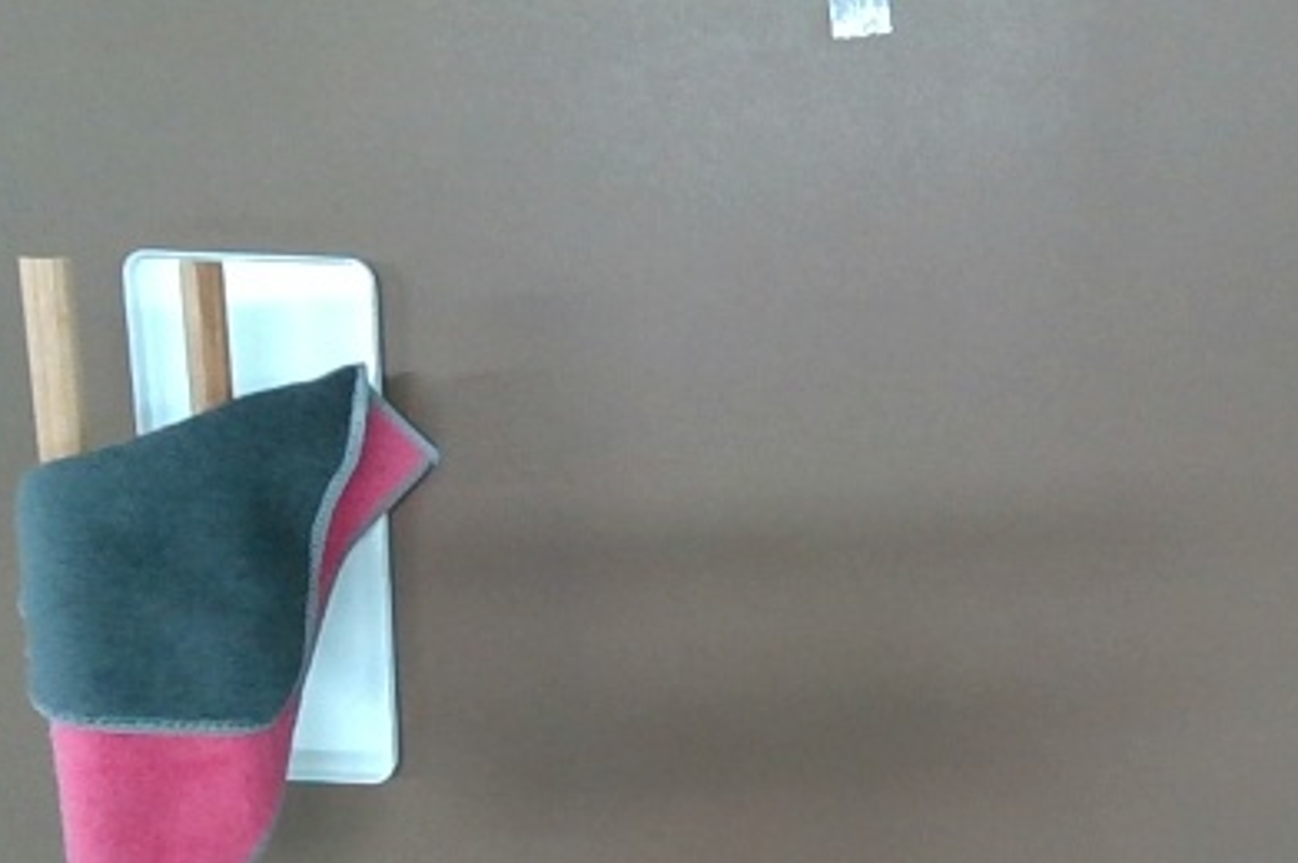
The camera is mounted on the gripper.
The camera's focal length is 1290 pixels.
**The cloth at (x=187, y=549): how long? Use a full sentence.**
Measured along its longest side, the cloth at (x=187, y=549) is about 181 millimeters.

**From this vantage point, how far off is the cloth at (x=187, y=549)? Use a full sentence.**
From the viewpoint of this photo, the cloth at (x=187, y=549) is 456 millimeters away.

